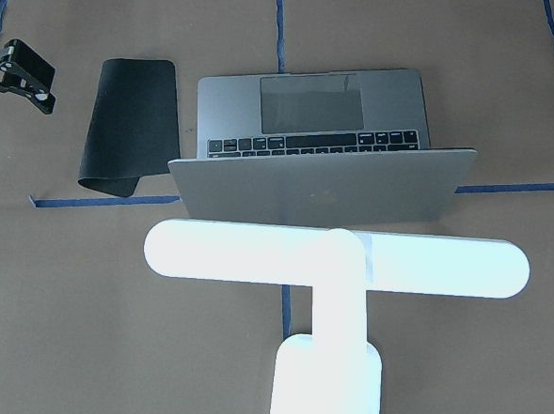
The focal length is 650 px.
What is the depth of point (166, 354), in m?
0.751
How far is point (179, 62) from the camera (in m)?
0.906
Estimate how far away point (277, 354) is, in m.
0.750
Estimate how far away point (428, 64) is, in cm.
92.5
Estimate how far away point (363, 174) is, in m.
0.667
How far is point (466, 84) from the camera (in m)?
0.916
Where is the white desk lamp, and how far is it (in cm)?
(326, 387), 42.1 cm
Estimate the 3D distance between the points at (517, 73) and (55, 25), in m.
0.661
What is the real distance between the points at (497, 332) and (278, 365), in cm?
26.2
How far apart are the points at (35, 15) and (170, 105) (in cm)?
24.5
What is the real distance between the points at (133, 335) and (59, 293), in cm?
10.5
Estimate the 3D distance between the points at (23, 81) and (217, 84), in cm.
29.6
